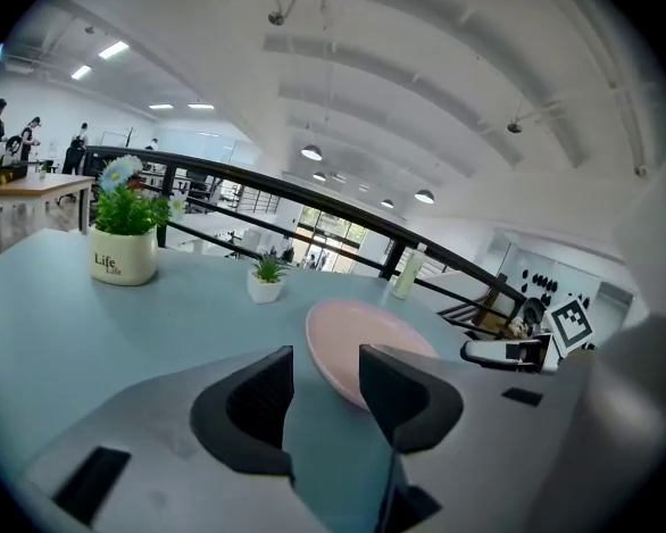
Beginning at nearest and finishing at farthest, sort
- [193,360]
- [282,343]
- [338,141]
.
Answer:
[193,360] → [282,343] → [338,141]

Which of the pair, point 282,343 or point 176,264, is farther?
point 176,264

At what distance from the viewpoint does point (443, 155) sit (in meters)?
3.507

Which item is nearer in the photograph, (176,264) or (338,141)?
(176,264)

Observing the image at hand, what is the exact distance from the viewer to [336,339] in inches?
10.60

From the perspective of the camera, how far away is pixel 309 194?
753 millimetres

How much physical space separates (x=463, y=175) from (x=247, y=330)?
5851 millimetres

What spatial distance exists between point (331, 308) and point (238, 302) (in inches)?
6.45

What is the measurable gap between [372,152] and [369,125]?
1.224 metres

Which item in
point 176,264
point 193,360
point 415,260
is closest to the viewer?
point 193,360

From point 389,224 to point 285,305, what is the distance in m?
0.669

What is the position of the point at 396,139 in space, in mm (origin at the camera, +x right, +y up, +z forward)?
(1641, 3252, 3671)

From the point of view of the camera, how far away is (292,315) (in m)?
0.291

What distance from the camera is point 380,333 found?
32.3 cm

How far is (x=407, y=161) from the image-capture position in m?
4.435

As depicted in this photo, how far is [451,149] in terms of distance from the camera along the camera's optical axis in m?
3.191

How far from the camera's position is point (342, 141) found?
4.591 metres

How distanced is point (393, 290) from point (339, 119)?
4.926 meters

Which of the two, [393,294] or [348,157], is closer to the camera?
[393,294]

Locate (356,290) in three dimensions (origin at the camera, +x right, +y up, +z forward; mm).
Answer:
(72, -74, 526)

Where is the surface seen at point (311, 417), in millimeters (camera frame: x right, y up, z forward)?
(-20, -152, 140)

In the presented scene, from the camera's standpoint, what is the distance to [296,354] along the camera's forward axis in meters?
0.214

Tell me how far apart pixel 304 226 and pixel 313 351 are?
285.53 inches
